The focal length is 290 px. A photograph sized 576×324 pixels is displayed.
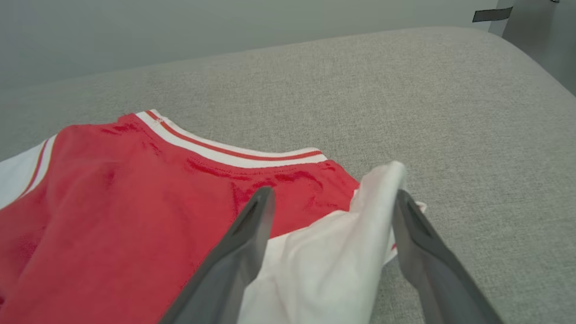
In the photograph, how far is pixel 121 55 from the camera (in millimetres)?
533

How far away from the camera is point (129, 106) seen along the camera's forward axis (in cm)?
27.1

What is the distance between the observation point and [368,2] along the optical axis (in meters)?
0.437

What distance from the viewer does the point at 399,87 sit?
24.0 cm

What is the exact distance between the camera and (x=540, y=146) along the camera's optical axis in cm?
18.2

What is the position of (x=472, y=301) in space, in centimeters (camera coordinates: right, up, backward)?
(4.1, -3.1, -6.0)

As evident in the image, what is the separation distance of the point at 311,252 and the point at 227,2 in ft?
1.438

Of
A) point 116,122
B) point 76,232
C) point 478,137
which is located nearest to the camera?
point 76,232

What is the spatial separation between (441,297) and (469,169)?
0.463 feet

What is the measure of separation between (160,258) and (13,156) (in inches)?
6.96

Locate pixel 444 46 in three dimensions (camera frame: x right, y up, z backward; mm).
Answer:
(160, 118, -283)

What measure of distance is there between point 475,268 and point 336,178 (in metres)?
0.089

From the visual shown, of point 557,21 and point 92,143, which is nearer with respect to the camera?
point 92,143

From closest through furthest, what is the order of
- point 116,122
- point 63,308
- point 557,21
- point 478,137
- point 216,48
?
point 63,308
point 478,137
point 116,122
point 216,48
point 557,21

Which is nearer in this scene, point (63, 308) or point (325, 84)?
point (63, 308)

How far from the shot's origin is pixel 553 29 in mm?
917

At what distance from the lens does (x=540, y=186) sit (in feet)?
0.528

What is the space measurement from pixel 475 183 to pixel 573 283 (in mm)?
69

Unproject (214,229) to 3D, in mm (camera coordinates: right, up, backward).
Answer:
(-42, -39, -171)

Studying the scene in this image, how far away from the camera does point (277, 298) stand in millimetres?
134

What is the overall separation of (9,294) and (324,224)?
16.4 centimetres

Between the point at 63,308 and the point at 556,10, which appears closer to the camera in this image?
the point at 63,308

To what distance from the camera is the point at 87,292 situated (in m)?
0.150
